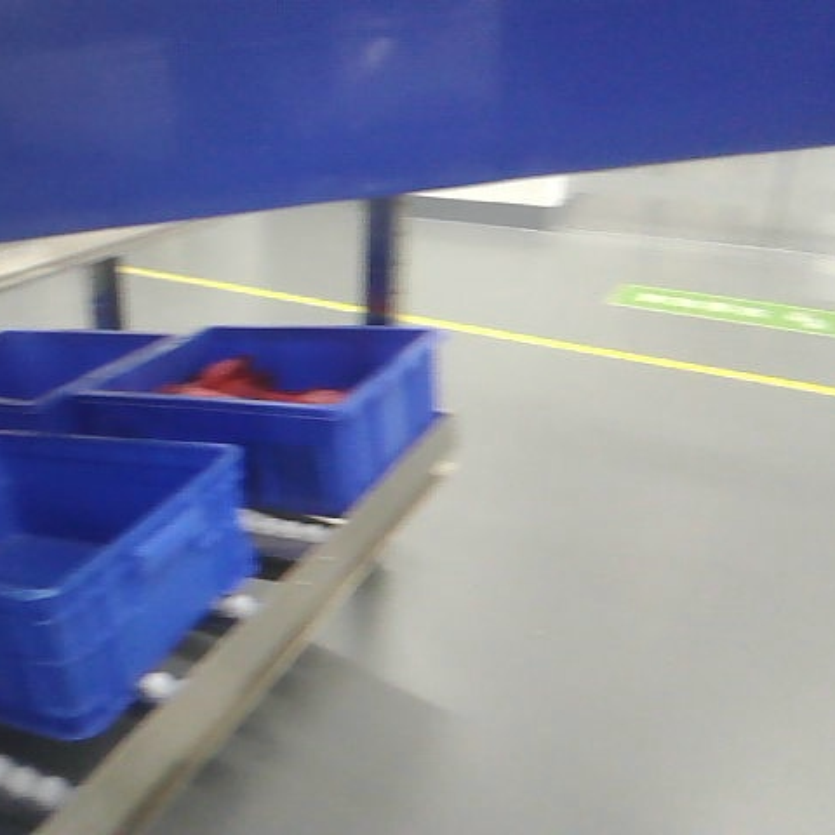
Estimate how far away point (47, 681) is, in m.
0.83
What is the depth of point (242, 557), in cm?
99.6
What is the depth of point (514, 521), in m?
1.76
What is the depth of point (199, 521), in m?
0.91
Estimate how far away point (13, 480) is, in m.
1.20
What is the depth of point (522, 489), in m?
1.89
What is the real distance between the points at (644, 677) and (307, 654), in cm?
64.9
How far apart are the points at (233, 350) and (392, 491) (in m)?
0.54
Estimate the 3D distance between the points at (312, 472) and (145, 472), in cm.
22.5
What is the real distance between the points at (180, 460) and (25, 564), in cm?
29.1
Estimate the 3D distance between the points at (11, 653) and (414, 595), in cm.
86.5
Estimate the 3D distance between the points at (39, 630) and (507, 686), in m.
0.81
